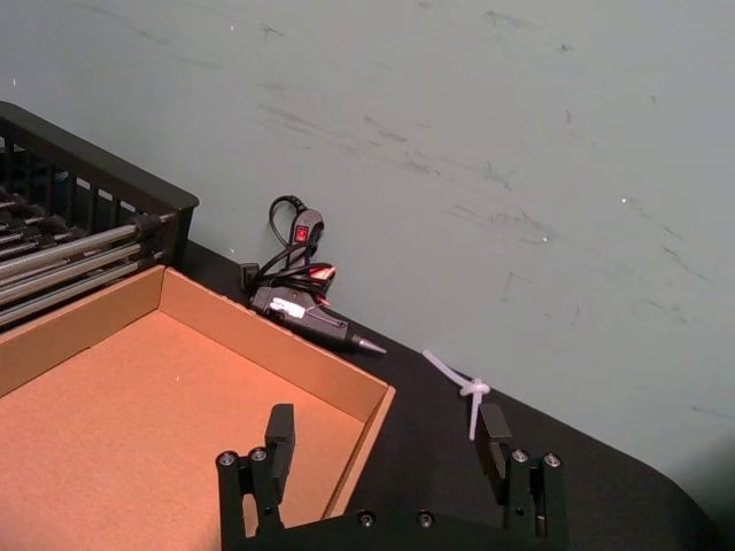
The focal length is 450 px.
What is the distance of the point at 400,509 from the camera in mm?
282

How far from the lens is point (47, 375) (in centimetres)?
27.2

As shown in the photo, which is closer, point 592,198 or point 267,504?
point 267,504

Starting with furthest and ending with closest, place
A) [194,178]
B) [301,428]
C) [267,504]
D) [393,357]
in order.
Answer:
[194,178]
[393,357]
[301,428]
[267,504]

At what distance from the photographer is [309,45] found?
36.9 cm

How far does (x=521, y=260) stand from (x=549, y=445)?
162mm

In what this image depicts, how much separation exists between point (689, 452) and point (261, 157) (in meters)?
0.467

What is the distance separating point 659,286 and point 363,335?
253 millimetres

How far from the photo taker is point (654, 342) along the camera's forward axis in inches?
14.55

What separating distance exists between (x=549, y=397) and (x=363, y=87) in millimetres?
320

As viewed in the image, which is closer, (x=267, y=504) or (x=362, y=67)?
(x=267, y=504)

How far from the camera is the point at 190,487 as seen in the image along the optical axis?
244 mm

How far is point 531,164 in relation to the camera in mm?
349

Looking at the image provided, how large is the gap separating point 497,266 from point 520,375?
4.29 inches

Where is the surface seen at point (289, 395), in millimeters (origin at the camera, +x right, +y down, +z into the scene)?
(-59, 83, 330)

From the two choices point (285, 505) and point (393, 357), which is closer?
point (285, 505)

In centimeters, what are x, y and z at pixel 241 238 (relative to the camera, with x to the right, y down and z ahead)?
(-13.0, -4.5, 45.7)

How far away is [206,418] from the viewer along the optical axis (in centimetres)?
28.6

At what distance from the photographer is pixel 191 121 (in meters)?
0.429

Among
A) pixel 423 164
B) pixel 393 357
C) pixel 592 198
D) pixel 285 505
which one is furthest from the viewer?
pixel 393 357

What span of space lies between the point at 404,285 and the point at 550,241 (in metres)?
0.131

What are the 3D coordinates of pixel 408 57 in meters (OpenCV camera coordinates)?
(0.029, -0.174, 0.349)

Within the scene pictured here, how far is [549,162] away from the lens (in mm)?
344
